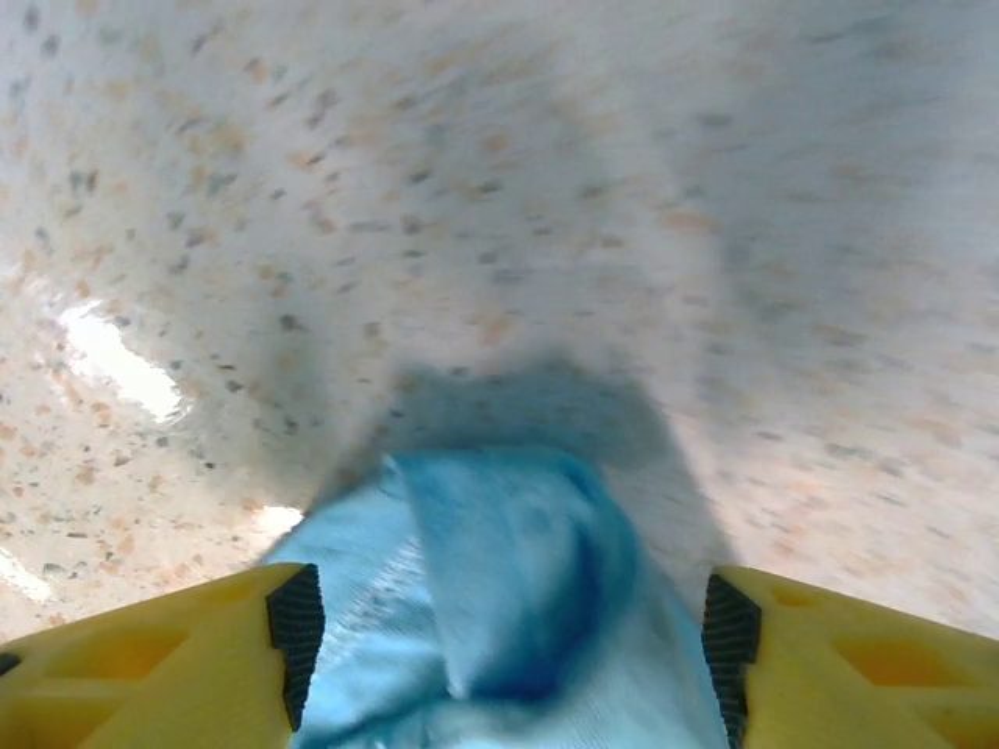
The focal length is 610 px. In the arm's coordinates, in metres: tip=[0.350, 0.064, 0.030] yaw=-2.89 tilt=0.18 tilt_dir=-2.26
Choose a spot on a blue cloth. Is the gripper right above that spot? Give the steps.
Blue cloth: at (501, 615)
Where the gripper would land: (504, 581)
Error right in the image ≈ -0.001 m
Error up in the image ≈ -0.006 m
Image right, in the arm's axes = (cos(yaw), sin(yaw)) = (cos(-2.89), sin(-2.89)) = (-0.969, -0.249)
Image up, in the arm's axes = (-sin(yaw), cos(yaw)) = (0.249, -0.969)
Move = error right * image right + error up * image up = -0.001 * (-0.969, -0.249) + (-0.006) * (0.249, -0.969) = (-0.001, 0.006) m
Target = tip + move = (0.350, 0.064) + (-0.001, 0.006) = (0.349, 0.070) m
Distance to move = sqrt((-0.001)^2 + 0.006^2) = 0.006 m
Lined up (within 0.02 m)? 0.006 < 0.02, so yes
